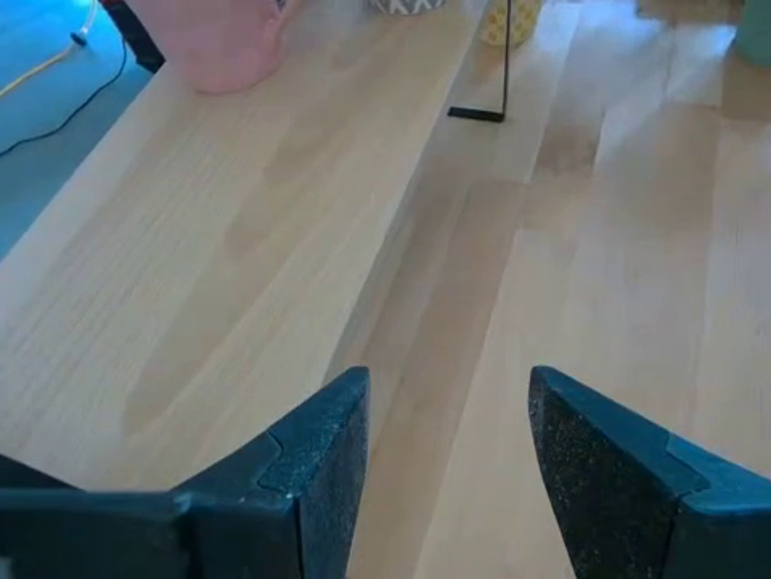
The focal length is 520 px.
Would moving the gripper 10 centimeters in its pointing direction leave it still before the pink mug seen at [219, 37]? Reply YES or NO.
YES.
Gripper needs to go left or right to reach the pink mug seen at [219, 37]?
left
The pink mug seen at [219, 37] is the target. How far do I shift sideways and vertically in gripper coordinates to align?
11.0 centimeters to the left, then 9.1 centimeters up.
